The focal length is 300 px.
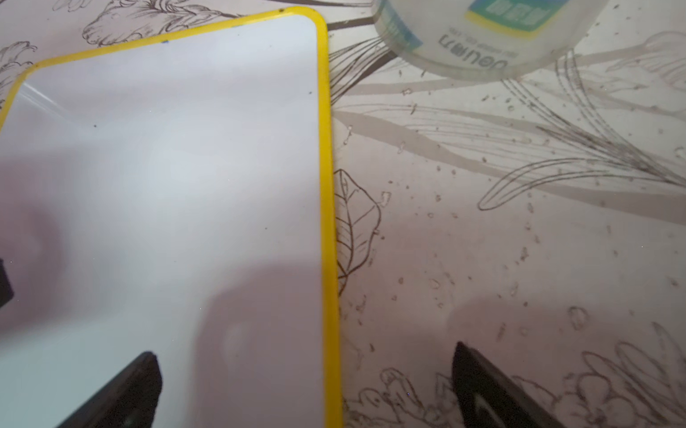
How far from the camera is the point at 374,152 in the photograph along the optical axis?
13.6cm

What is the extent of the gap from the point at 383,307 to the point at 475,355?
31 millimetres

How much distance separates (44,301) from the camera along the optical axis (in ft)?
0.42

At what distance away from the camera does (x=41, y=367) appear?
0.12 meters

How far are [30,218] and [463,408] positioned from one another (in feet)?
0.71

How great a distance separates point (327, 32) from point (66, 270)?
17.5 centimetres

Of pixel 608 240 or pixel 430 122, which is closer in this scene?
pixel 608 240

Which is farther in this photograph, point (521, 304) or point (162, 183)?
point (162, 183)

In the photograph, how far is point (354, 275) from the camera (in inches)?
4.70

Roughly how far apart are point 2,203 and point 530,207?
26.3 cm

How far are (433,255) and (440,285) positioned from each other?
0.034ft

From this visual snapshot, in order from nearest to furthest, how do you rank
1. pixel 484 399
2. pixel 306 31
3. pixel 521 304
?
pixel 484 399 → pixel 521 304 → pixel 306 31

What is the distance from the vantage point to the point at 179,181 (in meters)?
0.14

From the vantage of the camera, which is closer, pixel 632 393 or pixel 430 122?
pixel 632 393

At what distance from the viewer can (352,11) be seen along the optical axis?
0.540 feet

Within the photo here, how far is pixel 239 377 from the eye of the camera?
11.1 centimetres

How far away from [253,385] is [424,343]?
63 millimetres

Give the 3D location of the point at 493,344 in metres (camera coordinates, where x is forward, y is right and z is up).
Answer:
(0.109, 0.049, -0.040)

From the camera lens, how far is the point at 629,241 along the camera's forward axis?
0.12 metres

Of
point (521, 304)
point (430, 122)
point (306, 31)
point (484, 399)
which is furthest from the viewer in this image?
point (306, 31)

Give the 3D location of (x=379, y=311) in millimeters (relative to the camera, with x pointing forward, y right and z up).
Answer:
(115, 13, -33)

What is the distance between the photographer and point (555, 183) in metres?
0.12

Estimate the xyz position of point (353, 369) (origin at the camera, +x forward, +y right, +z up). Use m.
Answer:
(0.109, 0.003, -0.051)
